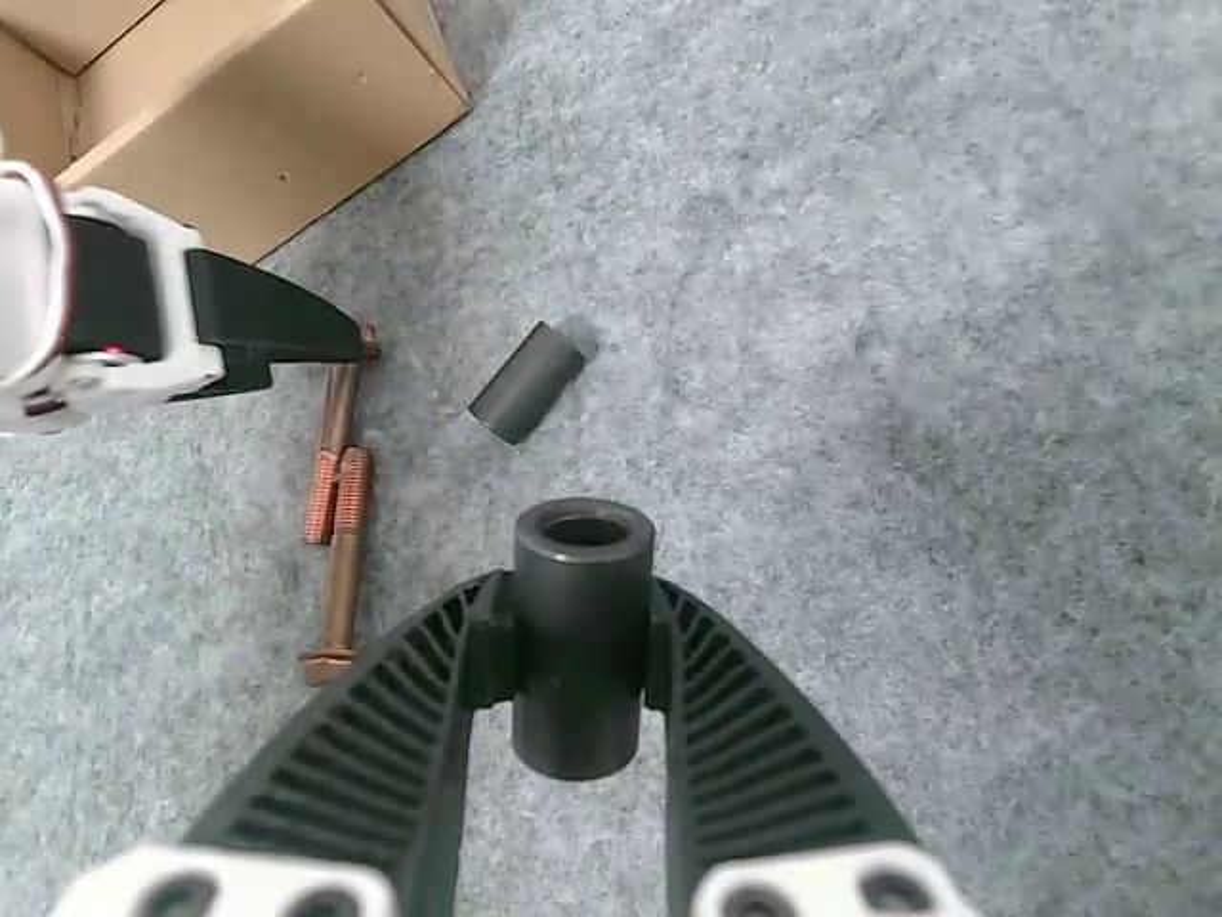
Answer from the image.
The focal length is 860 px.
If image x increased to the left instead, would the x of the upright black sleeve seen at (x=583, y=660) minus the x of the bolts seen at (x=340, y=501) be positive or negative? negative
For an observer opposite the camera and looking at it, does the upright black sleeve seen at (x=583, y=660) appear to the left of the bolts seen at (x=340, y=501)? yes
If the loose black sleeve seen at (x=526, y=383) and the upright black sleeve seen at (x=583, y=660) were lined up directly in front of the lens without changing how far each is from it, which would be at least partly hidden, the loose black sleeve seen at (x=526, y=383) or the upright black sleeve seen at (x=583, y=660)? the loose black sleeve
